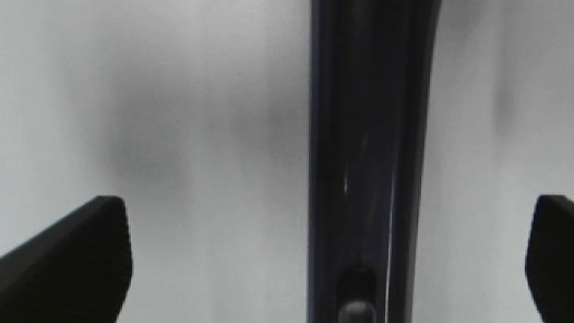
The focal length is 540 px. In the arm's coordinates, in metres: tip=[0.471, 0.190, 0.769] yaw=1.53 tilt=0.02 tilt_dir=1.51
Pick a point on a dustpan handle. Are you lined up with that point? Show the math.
Dustpan handle: at (359, 129)
Going straight down, the gripper lands at: (325, 149)
Gap right in the picture ≈ 0.010 m
Gap up in the picture ≈ 0.006 m
Picture right, in the arm's axes = (cos(yaw), sin(yaw)) = (cos(1.53), sin(1.53)) = (0.041, 0.999)
Picture up, in the arm's axes = (-sin(yaw), cos(yaw)) = (-0.999, 0.041)
Move = gap right * picture right + gap up * picture up = 0.010 * (0.041, 0.999) + 0.006 * (-0.999, 0.041) = (-0.006, 0.010) m
Target = tip + move = (0.471, 0.190) + (-0.006, 0.010) = (0.465, 0.200) m
Distance to move = sqrt((-0.006)^2 + 0.010^2) = 0.012 m
Lined up (within 0.02 m)? 0.012 < 0.02, so yes
